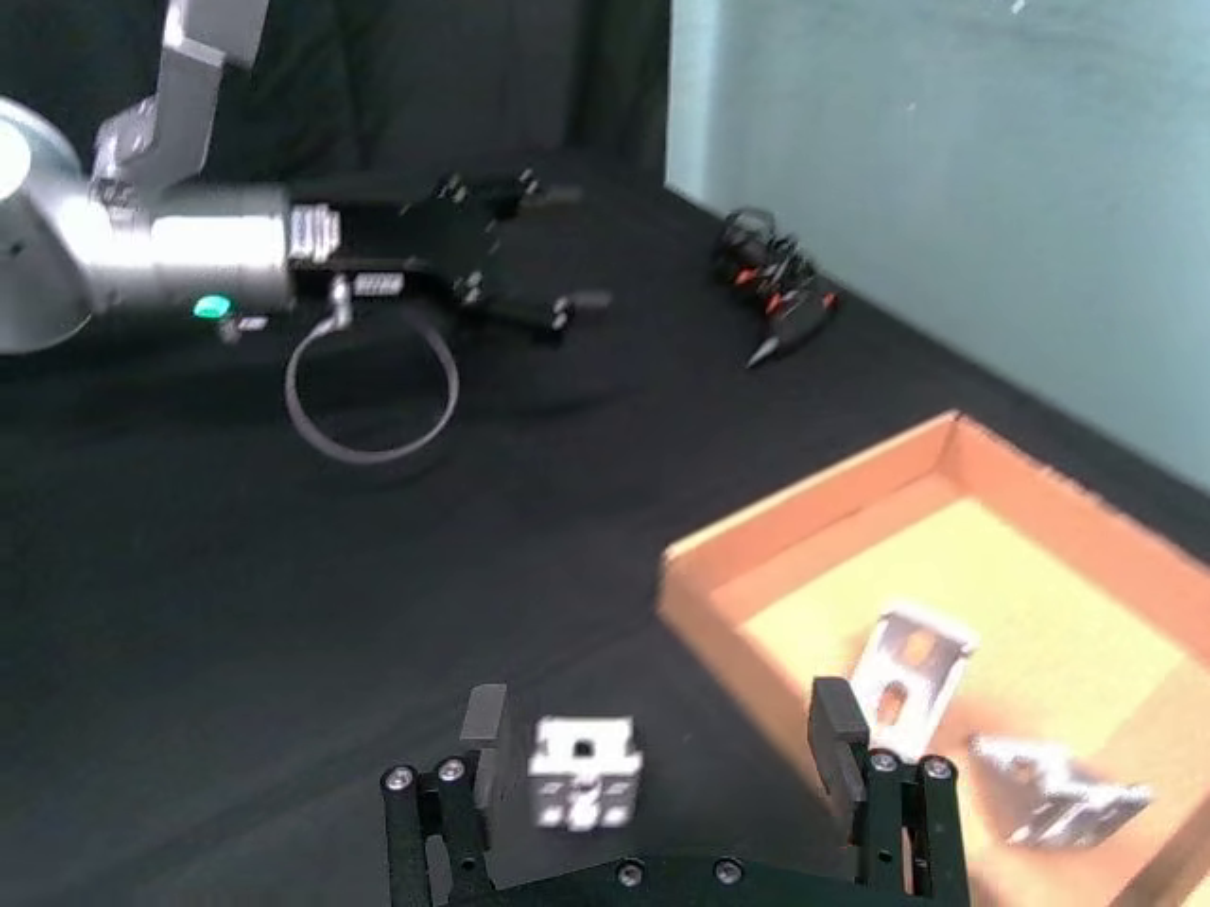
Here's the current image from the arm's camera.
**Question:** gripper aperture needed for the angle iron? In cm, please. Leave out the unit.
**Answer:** 3.6

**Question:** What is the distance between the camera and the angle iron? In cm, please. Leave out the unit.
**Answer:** 24.1

